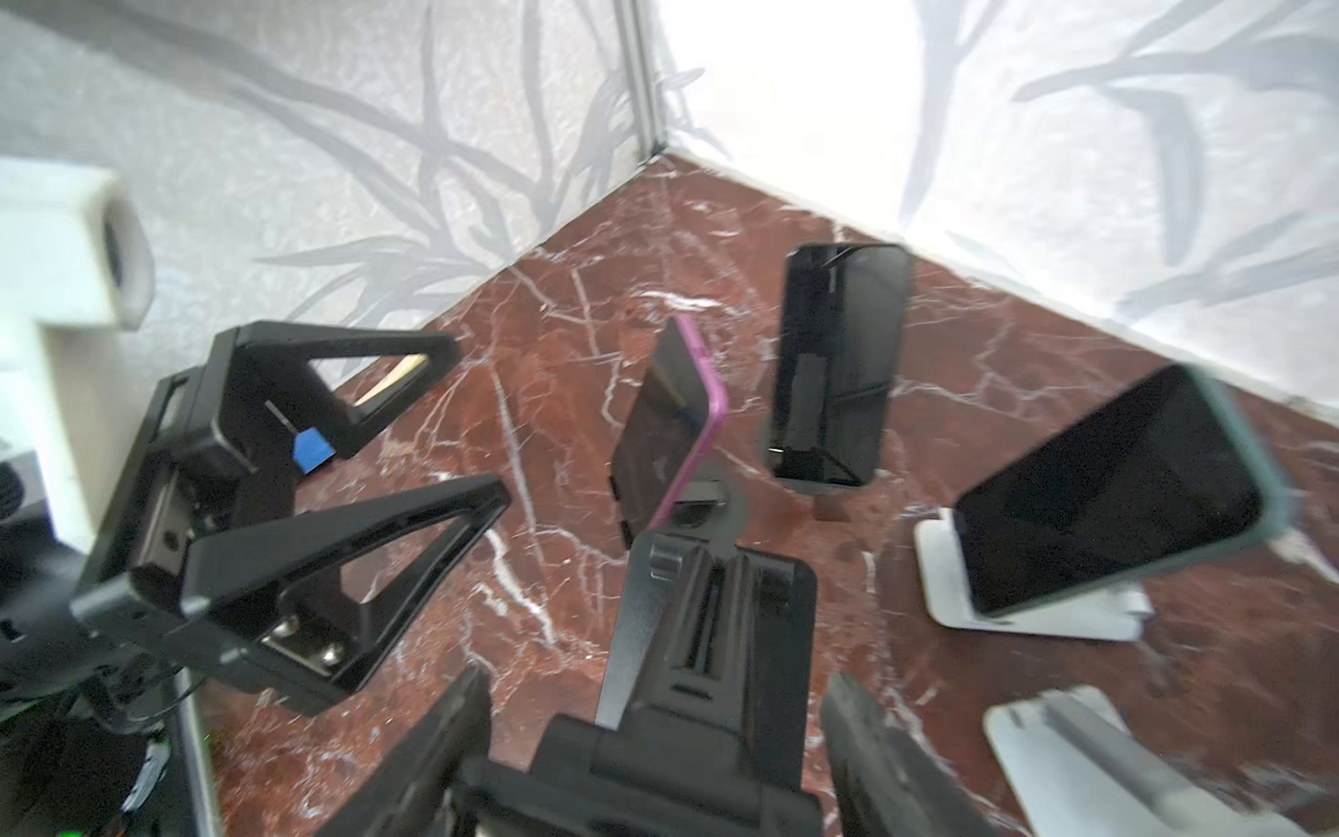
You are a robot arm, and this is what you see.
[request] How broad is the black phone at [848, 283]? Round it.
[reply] 3 in
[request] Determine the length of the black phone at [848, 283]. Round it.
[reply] 6 in
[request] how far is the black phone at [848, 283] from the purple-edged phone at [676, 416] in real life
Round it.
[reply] 5 in
